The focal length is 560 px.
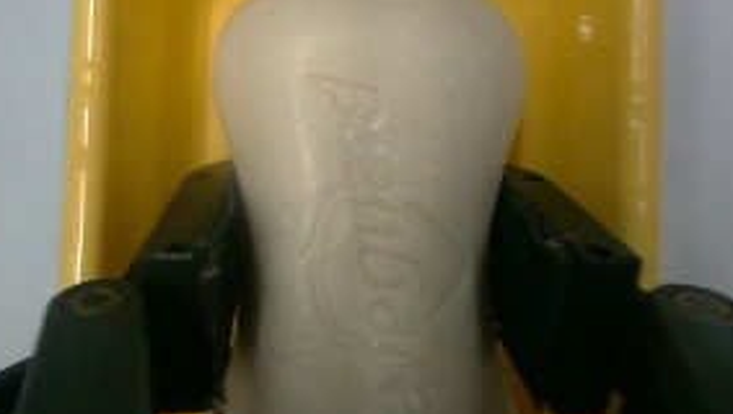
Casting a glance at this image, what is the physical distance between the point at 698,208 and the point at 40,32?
5.80 inches

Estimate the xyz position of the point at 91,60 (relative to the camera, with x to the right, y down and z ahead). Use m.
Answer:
(-0.042, -0.023, 0.082)

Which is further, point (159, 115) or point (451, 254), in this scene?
point (159, 115)

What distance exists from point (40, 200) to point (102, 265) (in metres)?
0.039

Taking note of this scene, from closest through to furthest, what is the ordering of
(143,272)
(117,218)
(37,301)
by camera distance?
1. (143,272)
2. (117,218)
3. (37,301)

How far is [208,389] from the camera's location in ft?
0.236

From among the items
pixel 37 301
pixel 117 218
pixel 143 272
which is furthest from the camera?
pixel 37 301

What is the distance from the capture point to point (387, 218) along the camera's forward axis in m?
0.069

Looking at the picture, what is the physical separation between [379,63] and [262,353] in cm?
3.9

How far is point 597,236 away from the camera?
2.93 inches

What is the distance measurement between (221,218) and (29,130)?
68 millimetres

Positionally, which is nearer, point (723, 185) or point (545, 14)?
point (545, 14)

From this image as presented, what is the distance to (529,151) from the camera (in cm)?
10.6

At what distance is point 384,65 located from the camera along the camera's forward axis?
68 millimetres

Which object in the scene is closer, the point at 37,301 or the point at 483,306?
the point at 483,306

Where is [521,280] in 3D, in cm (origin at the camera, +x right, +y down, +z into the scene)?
(2.0, 1.0, 7.8)

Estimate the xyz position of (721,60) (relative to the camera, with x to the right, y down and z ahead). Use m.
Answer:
(0.077, -0.032, 0.130)

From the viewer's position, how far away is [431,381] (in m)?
0.070

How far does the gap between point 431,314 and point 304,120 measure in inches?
1.12

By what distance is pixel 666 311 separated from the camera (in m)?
0.068

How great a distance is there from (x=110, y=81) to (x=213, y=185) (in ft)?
0.080

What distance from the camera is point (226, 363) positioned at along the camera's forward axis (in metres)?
0.075

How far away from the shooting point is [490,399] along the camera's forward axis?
0.254ft
